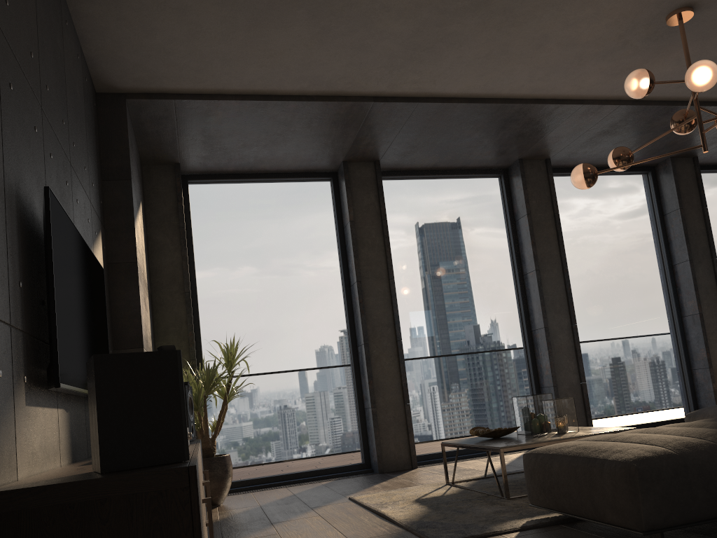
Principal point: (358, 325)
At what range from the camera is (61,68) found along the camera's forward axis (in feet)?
10.2

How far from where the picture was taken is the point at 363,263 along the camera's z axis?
5965 millimetres

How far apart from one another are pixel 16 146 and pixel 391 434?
426 cm

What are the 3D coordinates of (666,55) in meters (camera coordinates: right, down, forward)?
(2.40, -2.10, 4.82)

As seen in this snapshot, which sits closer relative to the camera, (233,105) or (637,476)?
(637,476)

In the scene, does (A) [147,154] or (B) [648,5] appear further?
(A) [147,154]

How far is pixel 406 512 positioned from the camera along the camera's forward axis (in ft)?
11.5

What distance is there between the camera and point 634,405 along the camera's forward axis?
22.2ft

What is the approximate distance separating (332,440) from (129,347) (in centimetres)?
235

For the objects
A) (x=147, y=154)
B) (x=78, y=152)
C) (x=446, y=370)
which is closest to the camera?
(x=78, y=152)

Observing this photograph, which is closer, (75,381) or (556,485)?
(75,381)

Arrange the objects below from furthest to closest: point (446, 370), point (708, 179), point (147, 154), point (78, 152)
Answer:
point (708, 179), point (446, 370), point (147, 154), point (78, 152)

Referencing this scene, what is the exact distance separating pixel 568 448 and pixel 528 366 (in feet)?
12.6

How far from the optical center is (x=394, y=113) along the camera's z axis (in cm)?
515

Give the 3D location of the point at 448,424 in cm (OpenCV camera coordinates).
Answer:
(90, 99, 621)

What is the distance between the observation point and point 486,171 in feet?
22.0

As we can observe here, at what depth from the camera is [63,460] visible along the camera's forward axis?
2461mm

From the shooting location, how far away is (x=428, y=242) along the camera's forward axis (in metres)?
6.46

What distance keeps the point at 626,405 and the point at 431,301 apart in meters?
2.46

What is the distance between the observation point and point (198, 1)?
11.7 feet

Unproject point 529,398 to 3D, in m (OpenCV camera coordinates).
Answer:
(1.15, 0.49, 4.14)

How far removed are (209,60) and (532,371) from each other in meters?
4.30

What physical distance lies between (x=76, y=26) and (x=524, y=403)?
365cm
